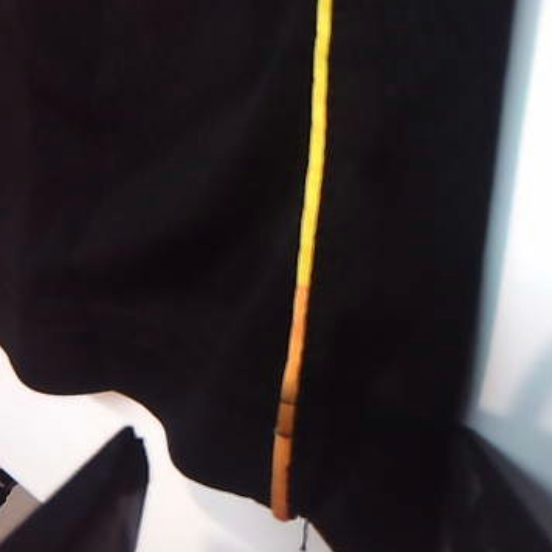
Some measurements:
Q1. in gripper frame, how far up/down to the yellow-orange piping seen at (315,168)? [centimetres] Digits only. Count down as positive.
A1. -2.8

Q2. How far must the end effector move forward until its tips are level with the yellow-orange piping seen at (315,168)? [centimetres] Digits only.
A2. 2.9

